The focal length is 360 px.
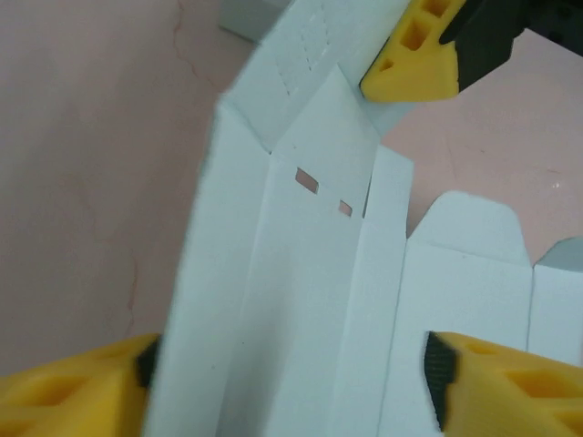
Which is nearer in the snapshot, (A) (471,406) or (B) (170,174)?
(A) (471,406)

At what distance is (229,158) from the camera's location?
89 mm

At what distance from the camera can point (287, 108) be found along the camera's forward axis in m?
0.110

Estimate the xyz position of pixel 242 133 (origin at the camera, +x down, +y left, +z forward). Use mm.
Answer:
(-22, 13, 94)

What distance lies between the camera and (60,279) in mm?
204

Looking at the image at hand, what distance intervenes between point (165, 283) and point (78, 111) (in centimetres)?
13.2

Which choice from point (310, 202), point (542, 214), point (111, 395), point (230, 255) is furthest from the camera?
point (542, 214)

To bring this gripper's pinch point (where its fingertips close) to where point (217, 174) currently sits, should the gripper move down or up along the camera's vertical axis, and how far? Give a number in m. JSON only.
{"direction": "up", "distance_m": 0.045}

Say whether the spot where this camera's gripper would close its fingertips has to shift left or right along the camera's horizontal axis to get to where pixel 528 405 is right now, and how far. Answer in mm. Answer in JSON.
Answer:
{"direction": "right", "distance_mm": 37}

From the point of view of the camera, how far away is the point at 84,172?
22.7 cm

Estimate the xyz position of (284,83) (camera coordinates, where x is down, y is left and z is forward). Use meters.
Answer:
(-0.040, 0.002, 0.105)

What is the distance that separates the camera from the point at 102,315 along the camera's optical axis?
203 millimetres

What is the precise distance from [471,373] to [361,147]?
0.122m

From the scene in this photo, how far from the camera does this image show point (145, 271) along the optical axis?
21.6 centimetres

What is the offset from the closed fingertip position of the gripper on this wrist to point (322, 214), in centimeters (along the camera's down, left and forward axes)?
(-3.6, -1.1, 5.0)

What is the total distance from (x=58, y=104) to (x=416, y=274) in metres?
0.259

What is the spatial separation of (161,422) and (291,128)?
0.087m

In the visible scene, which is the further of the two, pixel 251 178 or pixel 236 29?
pixel 236 29

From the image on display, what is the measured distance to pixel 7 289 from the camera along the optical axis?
0.641 ft

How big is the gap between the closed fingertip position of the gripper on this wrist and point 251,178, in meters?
0.048

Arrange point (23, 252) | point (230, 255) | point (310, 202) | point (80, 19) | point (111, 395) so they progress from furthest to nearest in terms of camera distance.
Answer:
1. point (80, 19)
2. point (23, 252)
3. point (310, 202)
4. point (230, 255)
5. point (111, 395)

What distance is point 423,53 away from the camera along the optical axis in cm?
13.6

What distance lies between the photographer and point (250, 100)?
3.71 inches

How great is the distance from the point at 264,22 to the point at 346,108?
15.7cm

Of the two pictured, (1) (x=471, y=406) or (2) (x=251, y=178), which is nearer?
(1) (x=471, y=406)

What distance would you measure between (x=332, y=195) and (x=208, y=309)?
0.082 meters

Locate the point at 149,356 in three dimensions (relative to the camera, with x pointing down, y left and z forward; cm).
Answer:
(3.2, 3.3, 8.2)
